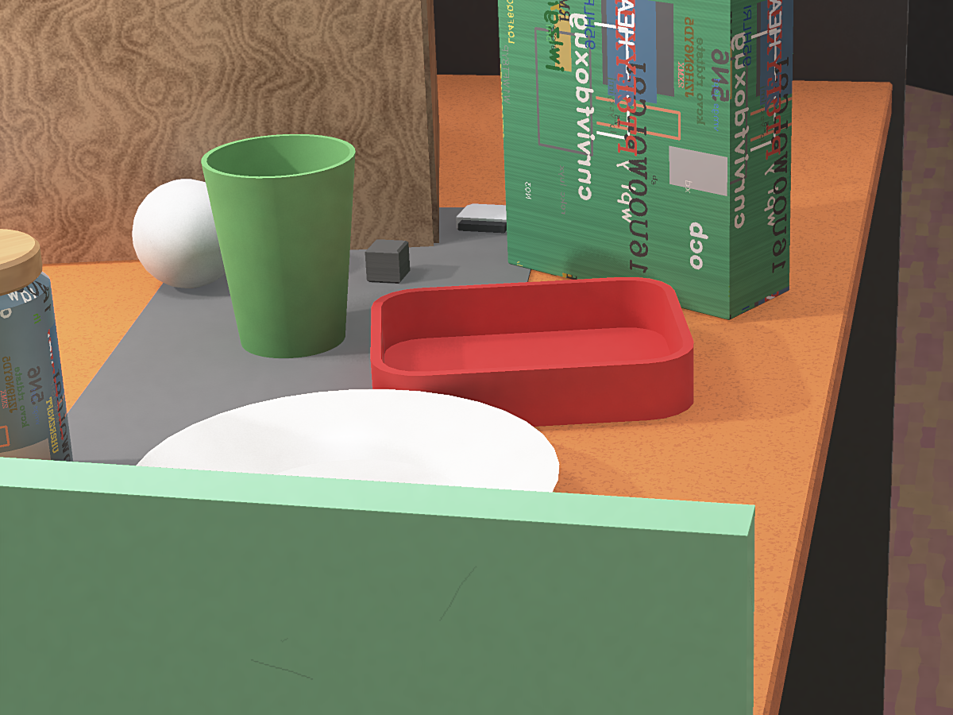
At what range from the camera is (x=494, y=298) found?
117.2cm

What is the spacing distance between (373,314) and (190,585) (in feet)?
1.657

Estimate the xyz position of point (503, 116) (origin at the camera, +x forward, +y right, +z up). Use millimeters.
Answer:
(1264, 17, 146)

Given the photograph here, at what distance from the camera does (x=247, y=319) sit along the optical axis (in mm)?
1166

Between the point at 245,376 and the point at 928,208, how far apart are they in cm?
320.7

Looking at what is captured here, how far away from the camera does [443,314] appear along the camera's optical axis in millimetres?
1175

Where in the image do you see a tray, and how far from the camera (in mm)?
[541,339], 1170 mm

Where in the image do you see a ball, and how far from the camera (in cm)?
[179, 235], 124.3 cm

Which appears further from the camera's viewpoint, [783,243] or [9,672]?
[783,243]

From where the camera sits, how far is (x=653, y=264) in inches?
47.97

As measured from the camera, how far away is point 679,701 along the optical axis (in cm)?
61.7

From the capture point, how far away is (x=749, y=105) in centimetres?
115.9

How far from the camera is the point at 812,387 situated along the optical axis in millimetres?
1103

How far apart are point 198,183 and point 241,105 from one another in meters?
0.068

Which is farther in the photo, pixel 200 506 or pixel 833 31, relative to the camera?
pixel 833 31

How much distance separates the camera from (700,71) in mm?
1152

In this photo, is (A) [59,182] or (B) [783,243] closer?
(B) [783,243]

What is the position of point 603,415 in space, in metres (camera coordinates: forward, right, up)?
(1.065, 0.065, -0.030)

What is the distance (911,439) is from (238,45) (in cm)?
204.8
